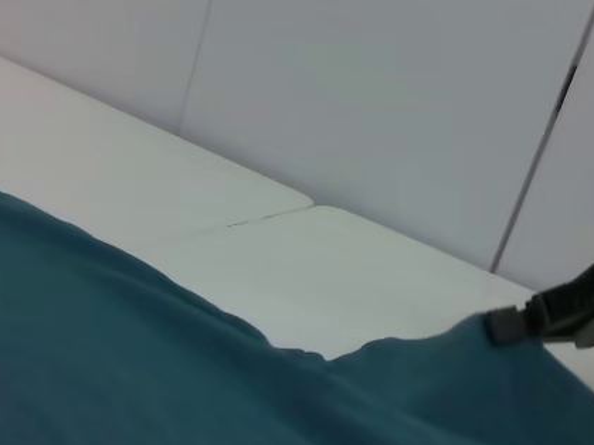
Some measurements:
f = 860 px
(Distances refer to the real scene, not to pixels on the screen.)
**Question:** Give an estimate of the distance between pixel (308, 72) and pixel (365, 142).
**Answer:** 9.6 cm

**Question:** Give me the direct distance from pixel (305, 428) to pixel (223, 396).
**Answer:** 4.6 cm

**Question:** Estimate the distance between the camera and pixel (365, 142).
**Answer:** 89.6 cm

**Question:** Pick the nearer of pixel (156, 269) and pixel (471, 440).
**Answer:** Pixel (471, 440)

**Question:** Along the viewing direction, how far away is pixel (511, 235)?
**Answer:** 84.7 cm

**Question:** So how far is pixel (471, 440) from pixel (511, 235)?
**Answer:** 39.3 cm

